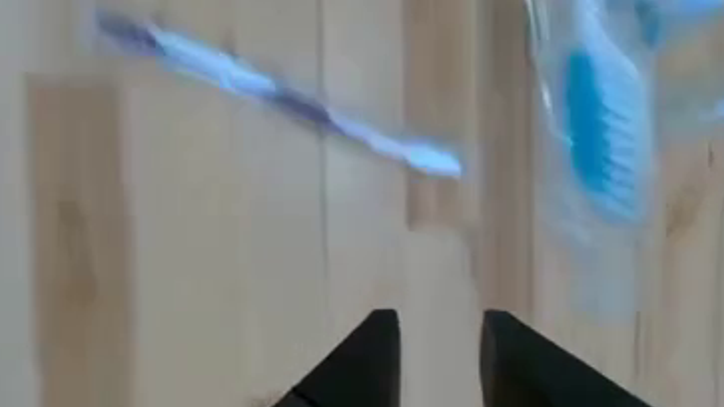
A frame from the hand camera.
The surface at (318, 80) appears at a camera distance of 33 centimeters.
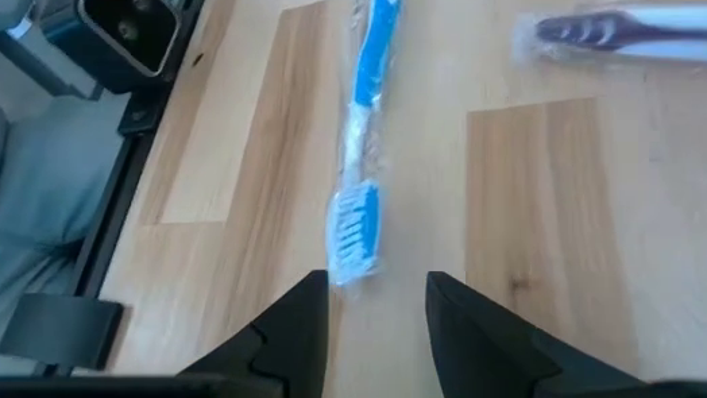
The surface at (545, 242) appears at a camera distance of 12 centimeters.
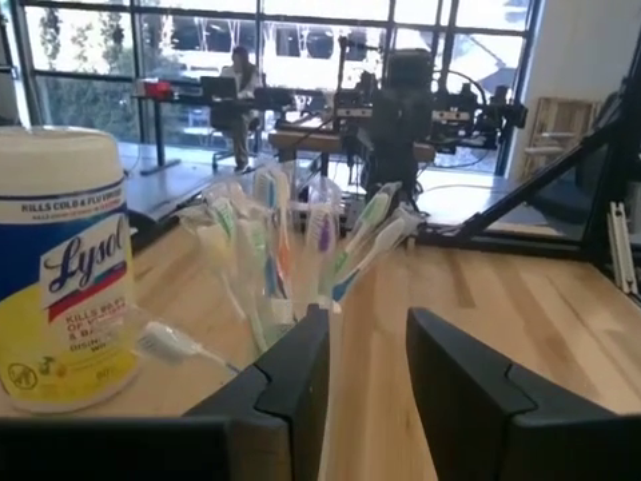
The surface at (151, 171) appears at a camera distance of 454 centimeters.
